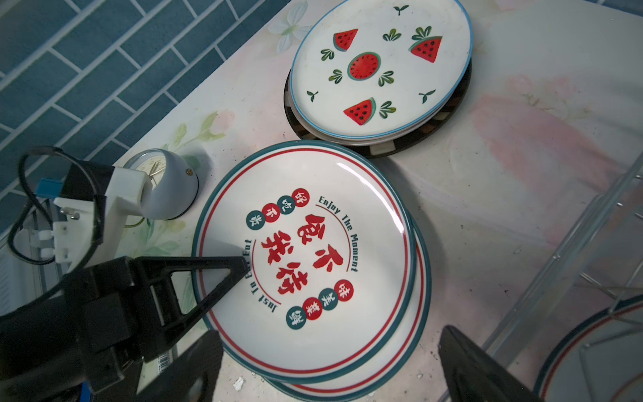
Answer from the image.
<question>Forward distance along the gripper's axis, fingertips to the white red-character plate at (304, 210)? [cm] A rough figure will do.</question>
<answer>14 cm</answer>
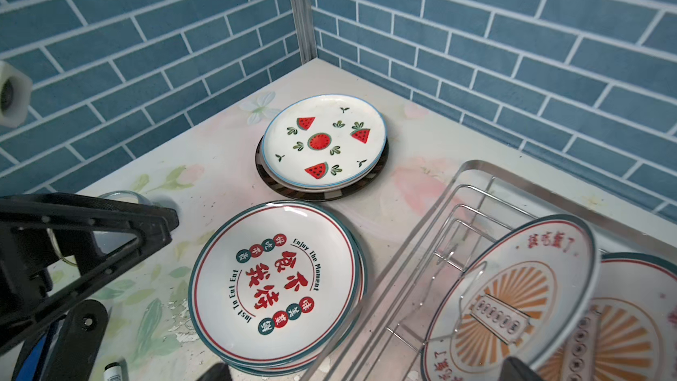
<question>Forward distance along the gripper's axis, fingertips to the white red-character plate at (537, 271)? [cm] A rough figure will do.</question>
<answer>13 cm</answer>
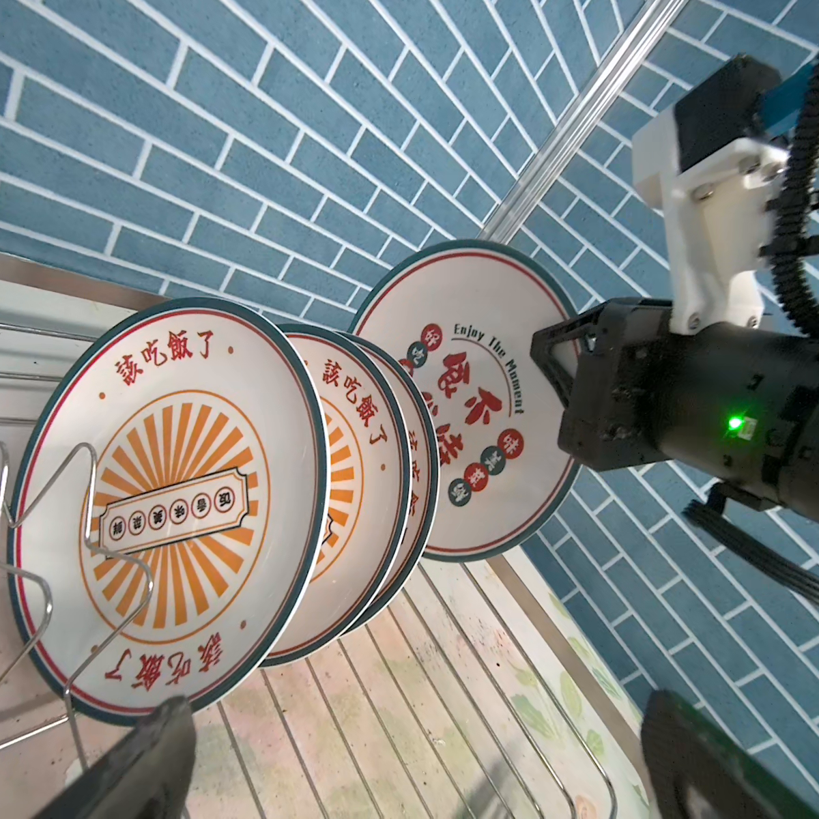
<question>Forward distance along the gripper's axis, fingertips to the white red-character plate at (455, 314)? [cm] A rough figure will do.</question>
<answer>27 cm</answer>
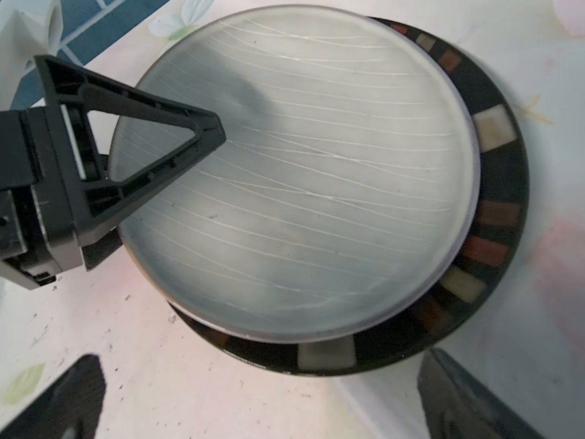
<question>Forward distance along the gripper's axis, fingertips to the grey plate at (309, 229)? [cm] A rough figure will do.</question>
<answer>10 cm</answer>
